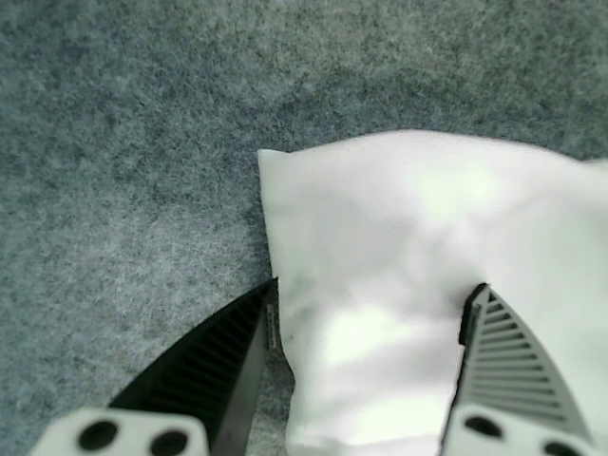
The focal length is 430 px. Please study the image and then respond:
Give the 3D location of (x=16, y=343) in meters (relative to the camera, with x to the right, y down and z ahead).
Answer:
(-0.100, 0.043, 0.155)

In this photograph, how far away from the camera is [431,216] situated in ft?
0.428

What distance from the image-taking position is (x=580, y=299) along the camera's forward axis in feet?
0.456

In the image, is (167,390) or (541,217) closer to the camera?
(167,390)

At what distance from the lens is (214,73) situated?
0.135 meters

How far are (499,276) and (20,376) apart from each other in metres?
0.170

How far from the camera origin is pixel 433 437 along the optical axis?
0.490 feet

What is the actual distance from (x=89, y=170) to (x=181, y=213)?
1.26 inches

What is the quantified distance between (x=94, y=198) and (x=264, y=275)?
0.062 m

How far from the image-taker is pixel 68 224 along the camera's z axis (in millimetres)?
146

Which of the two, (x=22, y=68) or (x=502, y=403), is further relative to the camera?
(x=22, y=68)

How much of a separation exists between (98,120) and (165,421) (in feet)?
0.330

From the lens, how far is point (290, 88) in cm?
13.7

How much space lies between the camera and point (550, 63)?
13.8cm

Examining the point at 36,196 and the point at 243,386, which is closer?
the point at 243,386

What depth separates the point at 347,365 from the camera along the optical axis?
14.3 cm

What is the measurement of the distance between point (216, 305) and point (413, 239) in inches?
2.86

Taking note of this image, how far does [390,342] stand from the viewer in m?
0.143

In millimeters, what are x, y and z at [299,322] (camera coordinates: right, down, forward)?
(1, 33, 144)

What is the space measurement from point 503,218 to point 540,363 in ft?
0.180

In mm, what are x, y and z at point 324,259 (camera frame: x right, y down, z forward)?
(9, 11, 139)
